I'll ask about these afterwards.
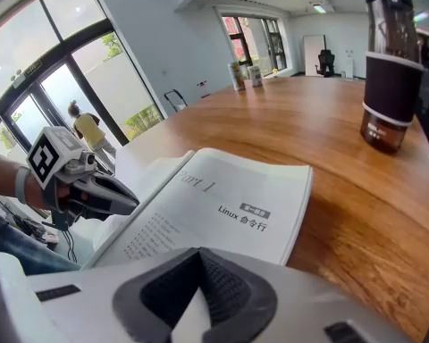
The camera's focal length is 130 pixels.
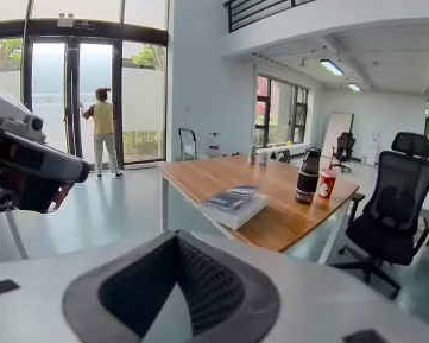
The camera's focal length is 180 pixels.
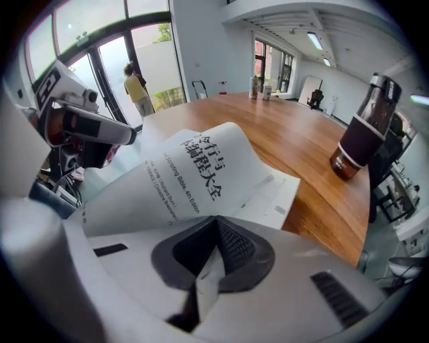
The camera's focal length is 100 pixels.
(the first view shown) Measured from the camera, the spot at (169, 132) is 0.50 m away.
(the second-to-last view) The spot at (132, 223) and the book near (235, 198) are 1.50 m apart.
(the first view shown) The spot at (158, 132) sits 0.57 m from the camera.
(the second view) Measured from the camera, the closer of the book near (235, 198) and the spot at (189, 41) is the book near (235, 198).
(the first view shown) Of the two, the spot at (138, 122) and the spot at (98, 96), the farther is the spot at (138, 122).
